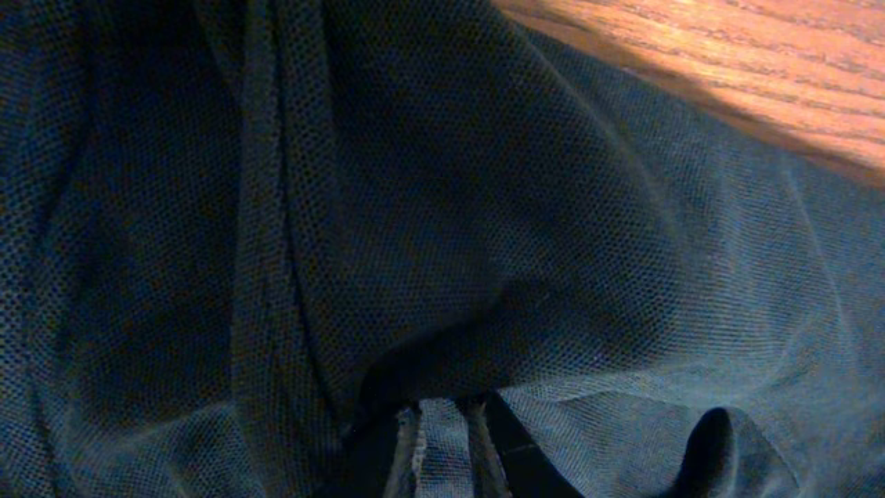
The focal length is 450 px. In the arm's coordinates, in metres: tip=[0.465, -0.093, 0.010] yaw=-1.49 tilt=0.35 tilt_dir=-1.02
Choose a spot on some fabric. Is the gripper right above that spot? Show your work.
Fabric: at (364, 212)
Going straight down, the gripper lands at: (426, 378)
Error right in the image ≈ -0.013 m
Error up in the image ≈ 0.041 m
Image right, in the arm's axes = (cos(yaw), sin(yaw)) = (cos(-1.49), sin(-1.49)) = (0.081, -0.997)
Image up, in the arm's axes = (-sin(yaw), cos(yaw)) = (0.997, 0.081)
Move = error right × image right + error up × image up = -0.013 × (0.081, -0.997) + 0.041 × (0.997, 0.081) = (0.040, 0.016) m
New position = tip + move = (0.465, -0.093) + (0.040, 0.016) = (0.505, -0.077) m
Length of the move = √(0.040² + 0.016²) = 0.043 m
Lined up (within 0.02 m)? 0.043 ≥ 0.02, so no
